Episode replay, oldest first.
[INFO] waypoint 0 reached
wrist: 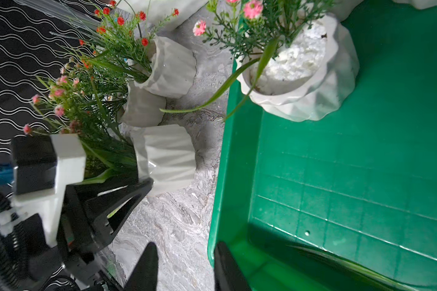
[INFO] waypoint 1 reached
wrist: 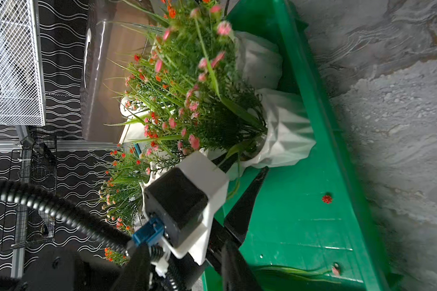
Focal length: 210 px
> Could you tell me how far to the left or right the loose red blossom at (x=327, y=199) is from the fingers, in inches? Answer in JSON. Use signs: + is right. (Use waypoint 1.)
{"right_in": 6.0}
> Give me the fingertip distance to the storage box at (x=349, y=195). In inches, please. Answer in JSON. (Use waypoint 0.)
{"answer_in": 7.2}
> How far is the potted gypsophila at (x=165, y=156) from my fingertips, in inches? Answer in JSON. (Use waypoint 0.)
{"answer_in": 7.1}
